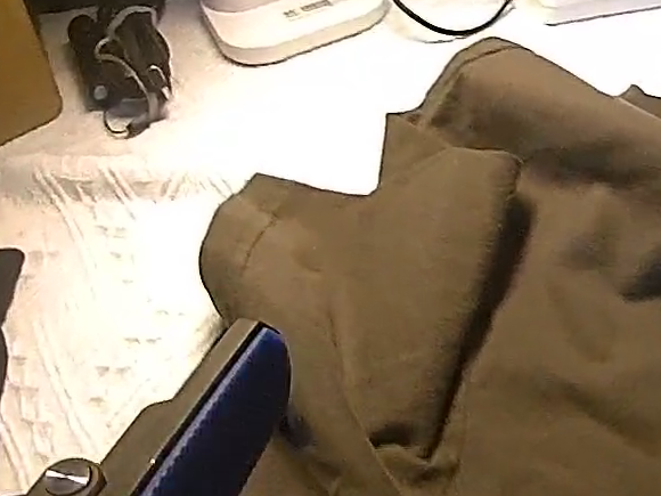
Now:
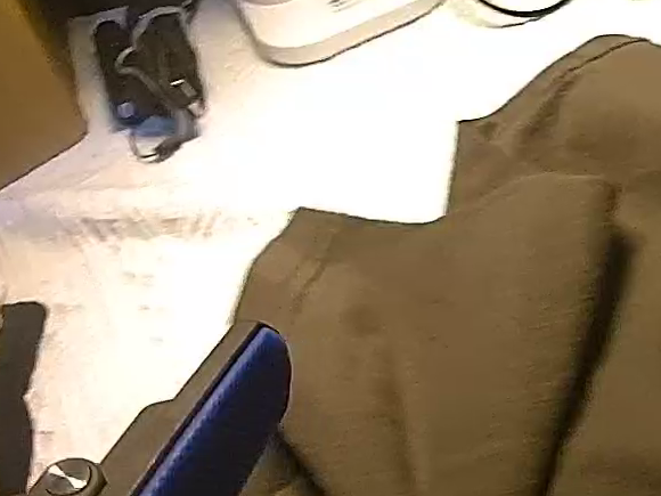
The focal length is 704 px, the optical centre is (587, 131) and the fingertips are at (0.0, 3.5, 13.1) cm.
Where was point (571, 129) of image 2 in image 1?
[471, 113]
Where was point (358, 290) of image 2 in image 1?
[304, 238]
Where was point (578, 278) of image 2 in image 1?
[482, 229]
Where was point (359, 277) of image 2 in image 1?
[306, 230]
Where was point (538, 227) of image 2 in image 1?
[451, 188]
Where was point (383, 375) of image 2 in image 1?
[322, 301]
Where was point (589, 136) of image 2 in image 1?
[486, 119]
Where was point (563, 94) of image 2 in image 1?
[460, 85]
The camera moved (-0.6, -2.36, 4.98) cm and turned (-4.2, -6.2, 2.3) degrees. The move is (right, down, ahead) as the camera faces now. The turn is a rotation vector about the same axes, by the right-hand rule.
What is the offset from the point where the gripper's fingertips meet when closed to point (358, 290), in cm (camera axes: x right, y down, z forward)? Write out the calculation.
Same point in image 1: (304, 238)
Lens distortion: large, but it has little effect on this depth
With the camera's turn undone = (304, 238) rotated by (4.2, 6.2, -2.3) degrees = (394, 192)
Shift in y = 192 − 290 = -98 px
Pixels from centre = 192 − 131 = 61 px
Depth = (focal length × move down − pixels from centre × move ahead) ÷ shift = (704 × (-2.36) − 61 × 4.98) ÷ (-98) = (-1661.44 − 303.78) ÷ (-98) = -1965.22 ÷ (-98) = 20.1 cm
Right of the camera ≈ -6.9 cm
Down from the camera ≈ 4.8 cm
Offset = (right, down, depth) − fingertips = (-6.9, 4.8, 20.1) − (0.0, 3.5, 13.1) = (-6.9, 1.3, 7.0) cm
Between the fingers? no
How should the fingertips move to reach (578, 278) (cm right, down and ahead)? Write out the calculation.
Same point in image 1: (482, 229)
Lens distortion: small
With the camera's turn undone = (482, 229) rotated by (4.2, 6.2, -2.3) degrees = (562, 179)
Shift in y = 179 − 278 = -99 px
Pixels from centre = 179 − 131 = 48 px
Depth = (focal length × move down − pixels from centre × move ahead) ÷ shift = (704 × (-2.36) − 48 × 4.98) ÷ (-99) = (-1661.44 − 239.04) ÷ (-99) = -1900.48 ÷ (-99) = 19.2 cm
Right of the camera = (x − centre x) × depth ÷ focal length = (578 − 587) × 19.2 ÷ 704 = -0.2 cm
Down from the camera = (y − centre y) × depth ÷ focal length = (278 − 131) × 19.2 ÷ 704 = 4.0 cm
Offset = (right, down, depth) − fingertips = (-0.2, 4.0, 19.2) − (0.0, 3.5, 13.1) = (-0.2, 0.5, 6.1) cm
Between the fingers? no
